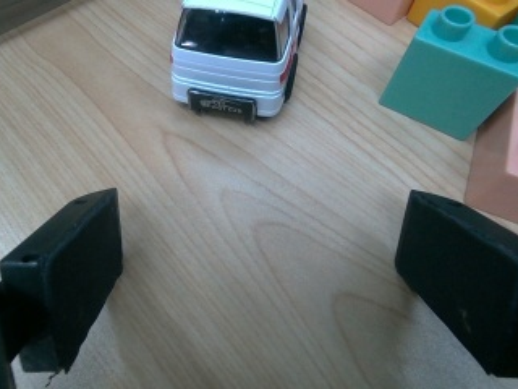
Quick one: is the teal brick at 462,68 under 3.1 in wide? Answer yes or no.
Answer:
Yes
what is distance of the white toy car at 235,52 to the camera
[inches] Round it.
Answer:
4
